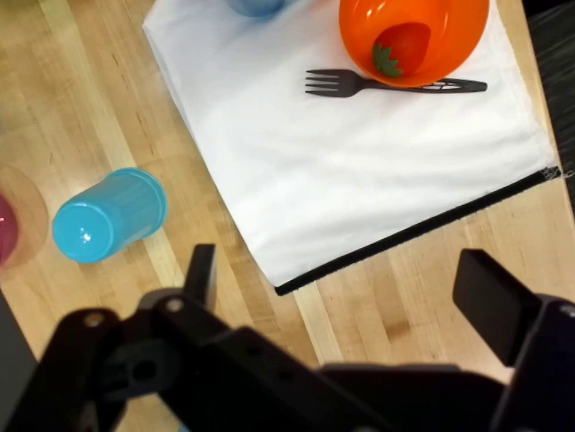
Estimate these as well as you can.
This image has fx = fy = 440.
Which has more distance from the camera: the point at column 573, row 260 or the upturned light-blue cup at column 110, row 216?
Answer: The point at column 573, row 260, by depth.
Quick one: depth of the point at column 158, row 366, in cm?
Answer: Looks like 11.1 centimetres.
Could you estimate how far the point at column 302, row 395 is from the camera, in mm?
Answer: The point at column 302, row 395 sits about 77 millimetres away.
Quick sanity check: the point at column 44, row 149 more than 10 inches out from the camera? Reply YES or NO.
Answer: YES
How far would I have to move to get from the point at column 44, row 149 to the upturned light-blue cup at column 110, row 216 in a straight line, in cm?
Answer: roughly 16.3 centimetres
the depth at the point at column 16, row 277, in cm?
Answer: The depth is 45.9 centimetres.
